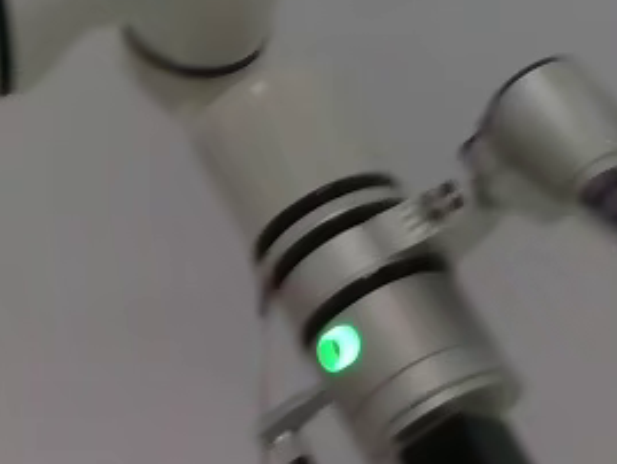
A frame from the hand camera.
### How much distance separates the camera from the surface at (x=81, y=249)? Answer in a sentence.
Relative to the camera, the surface at (x=81, y=249) sits at a depth of 30.6 inches.

### Let me know the depth of the surface at (x=37, y=423). Answer in a sentence.
The image puts the surface at (x=37, y=423) at a depth of 30.9 inches.

### Distance from camera to the surface at (x=42, y=237): does it exceed 50 inches? Return a boolean.
false

### From the camera, how far is the surface at (x=65, y=79)? Answer in a sentence.
The distance between the lens and the surface at (x=65, y=79) is 30.2 inches.

### How far off is the surface at (x=67, y=152) from whoever took this picture? Answer in a sentence.
From the lens, the surface at (x=67, y=152) is about 30.4 inches away.

### How far from the camera would you say the surface at (x=402, y=88) is? Answer in a sentence.
The surface at (x=402, y=88) is at a depth of 31.1 inches.

### In this picture, how far from the camera is the surface at (x=255, y=292)? Answer in a sentence.
The surface at (x=255, y=292) appears at a camera distance of 31.1 inches.

